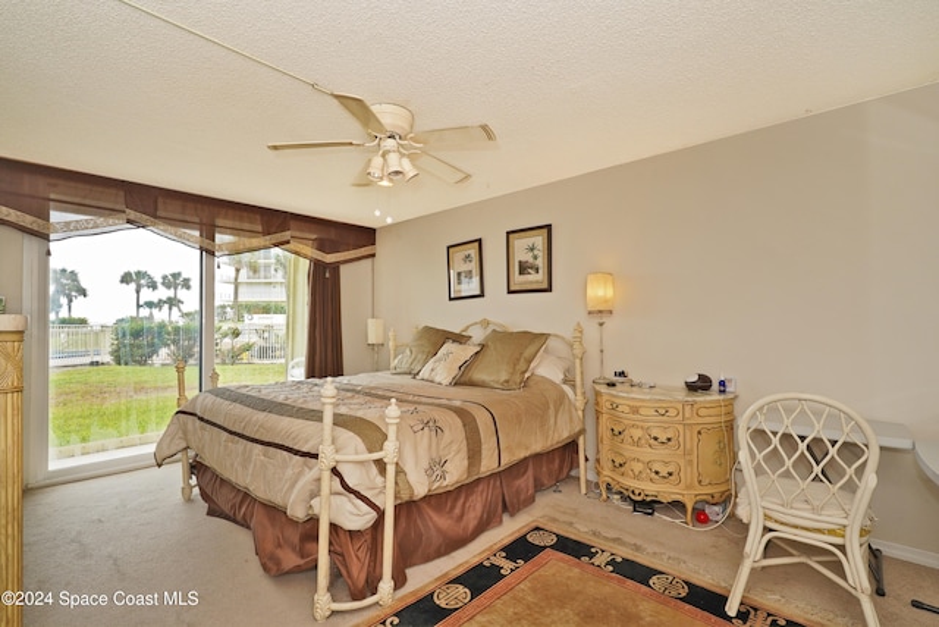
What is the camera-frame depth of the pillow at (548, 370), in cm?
364.8
